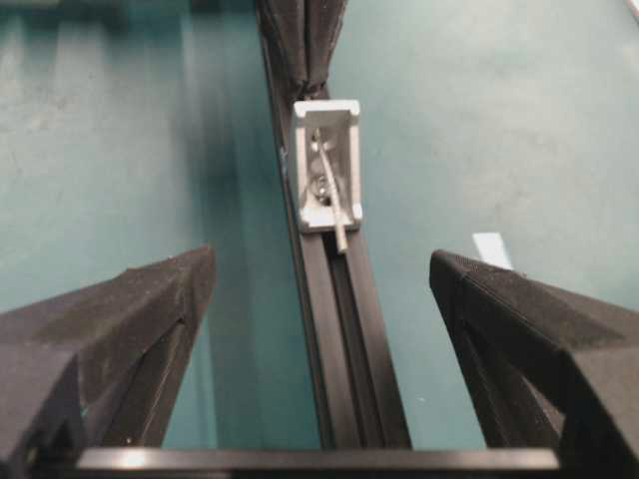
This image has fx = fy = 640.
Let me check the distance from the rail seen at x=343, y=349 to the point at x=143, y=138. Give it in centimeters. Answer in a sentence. It's about 13.0 cm.
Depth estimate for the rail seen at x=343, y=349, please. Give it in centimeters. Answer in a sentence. The rail seen at x=343, y=349 sits about 16.9 cm away.
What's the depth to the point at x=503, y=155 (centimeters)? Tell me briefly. Roughly 27.0 cm from the viewpoint.
